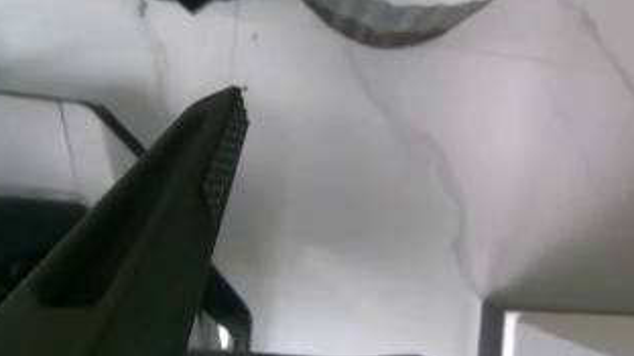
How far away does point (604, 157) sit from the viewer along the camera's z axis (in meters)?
1.040

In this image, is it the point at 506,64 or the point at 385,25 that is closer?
the point at 385,25

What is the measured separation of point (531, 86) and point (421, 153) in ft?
0.713

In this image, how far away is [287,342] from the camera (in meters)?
0.981

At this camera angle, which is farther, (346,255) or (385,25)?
(346,255)

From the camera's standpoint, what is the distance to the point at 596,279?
3.387 feet

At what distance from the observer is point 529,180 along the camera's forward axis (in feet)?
3.363

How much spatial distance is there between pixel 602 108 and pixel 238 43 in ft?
1.952

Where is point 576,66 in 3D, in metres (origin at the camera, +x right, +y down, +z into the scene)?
(0.429, -0.184, 1.039)

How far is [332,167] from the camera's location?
0.991m

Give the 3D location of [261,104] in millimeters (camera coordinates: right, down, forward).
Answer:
(-77, -107, 984)

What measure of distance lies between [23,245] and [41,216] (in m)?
0.030

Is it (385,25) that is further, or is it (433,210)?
(433,210)

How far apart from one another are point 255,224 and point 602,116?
586 millimetres

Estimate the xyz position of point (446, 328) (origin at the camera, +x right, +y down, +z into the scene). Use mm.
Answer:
(197, 228, 1004)

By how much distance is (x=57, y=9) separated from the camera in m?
0.955

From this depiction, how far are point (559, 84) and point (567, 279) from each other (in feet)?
1.043

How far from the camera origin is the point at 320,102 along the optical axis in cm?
99.1

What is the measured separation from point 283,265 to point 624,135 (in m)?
0.595

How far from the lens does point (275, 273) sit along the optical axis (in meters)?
0.979

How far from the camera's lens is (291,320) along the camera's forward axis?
3.217 ft
